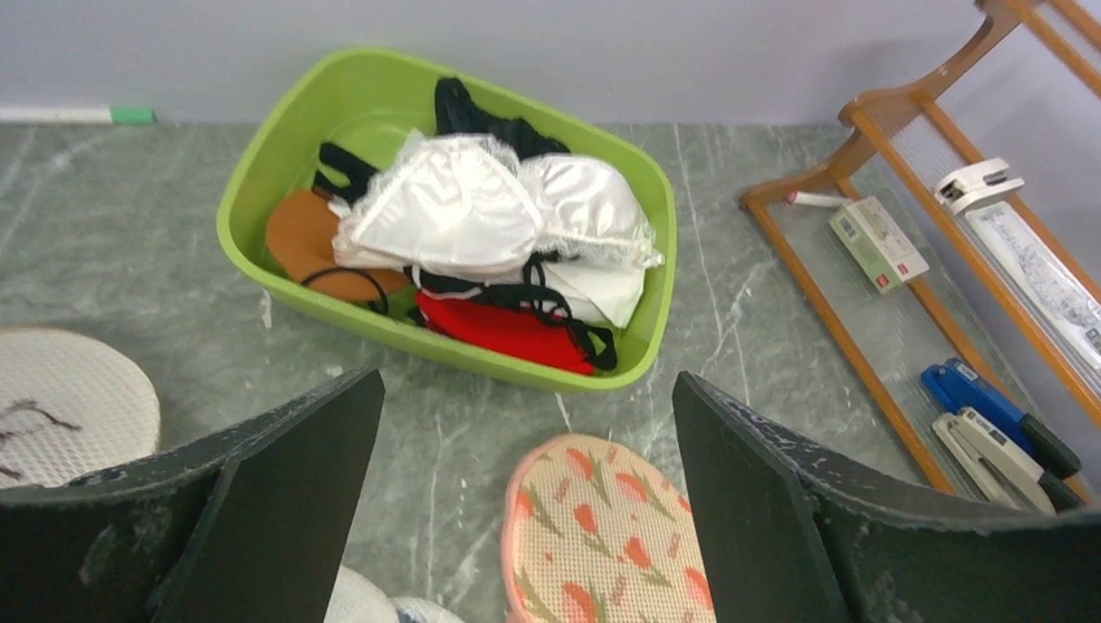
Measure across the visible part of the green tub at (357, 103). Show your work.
Physical size ≈ 36.0 cm
Opposite edges: (251, 144), (670, 301)
Apparent size = √((670 − 251)² + (301 − 144)²) = 447 px
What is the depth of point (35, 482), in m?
0.281
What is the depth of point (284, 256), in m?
0.417
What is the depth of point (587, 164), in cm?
50.1
